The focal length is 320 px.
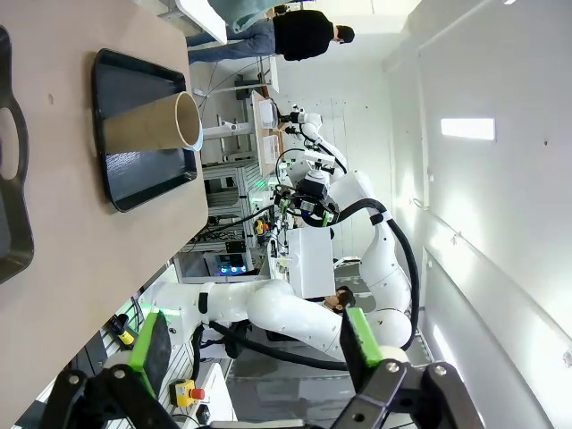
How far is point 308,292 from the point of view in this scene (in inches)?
97.31

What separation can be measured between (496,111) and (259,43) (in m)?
2.027

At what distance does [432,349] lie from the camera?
136.99 inches

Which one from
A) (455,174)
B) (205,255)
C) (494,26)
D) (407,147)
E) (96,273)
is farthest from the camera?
(407,147)

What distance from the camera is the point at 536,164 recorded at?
1.555m

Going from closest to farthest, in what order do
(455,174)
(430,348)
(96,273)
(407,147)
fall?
(96,273) → (455,174) → (430,348) → (407,147)

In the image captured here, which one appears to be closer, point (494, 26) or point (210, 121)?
point (494, 26)

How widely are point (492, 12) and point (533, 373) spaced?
255.4 centimetres

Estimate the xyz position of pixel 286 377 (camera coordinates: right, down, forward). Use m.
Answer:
(0.083, 1.836, 3.518)

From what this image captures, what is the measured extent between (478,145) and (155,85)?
255.1cm

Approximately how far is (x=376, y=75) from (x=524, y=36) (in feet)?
10.602

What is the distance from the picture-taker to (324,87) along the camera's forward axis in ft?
15.052

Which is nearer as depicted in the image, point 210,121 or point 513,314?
point 513,314

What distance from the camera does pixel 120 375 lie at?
0.303 feet

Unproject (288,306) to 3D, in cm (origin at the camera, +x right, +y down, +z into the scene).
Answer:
(2.1, 20.4, 76.3)

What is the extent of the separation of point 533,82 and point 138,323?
234.6cm

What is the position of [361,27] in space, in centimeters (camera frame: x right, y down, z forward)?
(118.3, -279.7, 400.2)

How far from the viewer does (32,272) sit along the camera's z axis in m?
0.322

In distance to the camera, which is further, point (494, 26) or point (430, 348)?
point (430, 348)

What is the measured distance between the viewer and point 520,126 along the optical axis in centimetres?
167.4

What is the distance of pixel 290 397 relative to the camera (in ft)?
10.852

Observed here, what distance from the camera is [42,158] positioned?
1.142ft

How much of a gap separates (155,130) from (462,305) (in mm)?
3189
